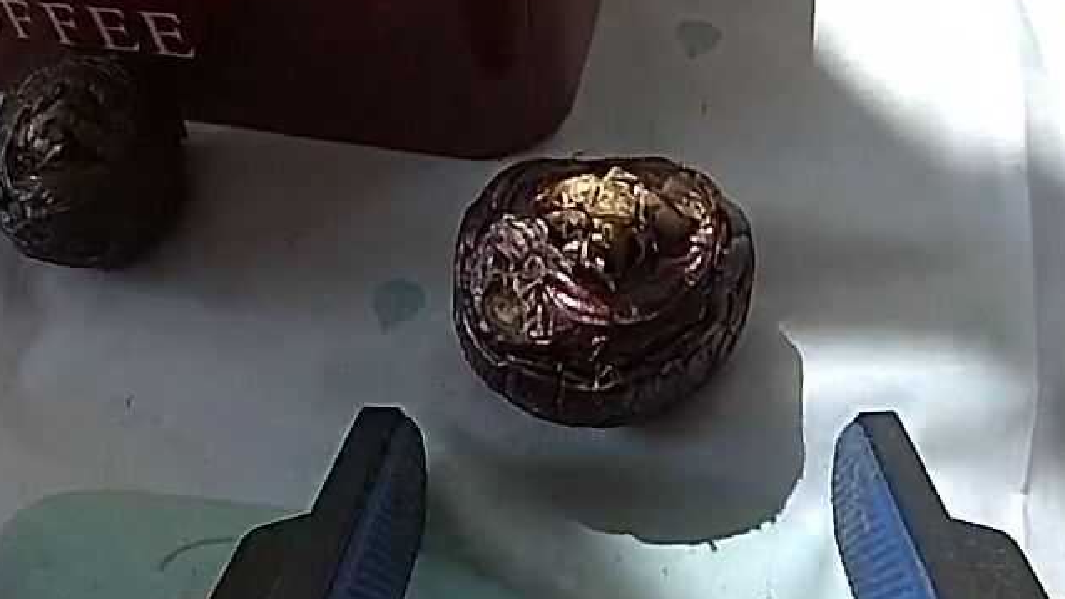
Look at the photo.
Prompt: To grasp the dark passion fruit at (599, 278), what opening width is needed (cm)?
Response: 3.6 centimeters

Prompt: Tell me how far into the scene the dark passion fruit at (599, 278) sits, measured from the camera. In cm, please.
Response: 11.8 centimeters

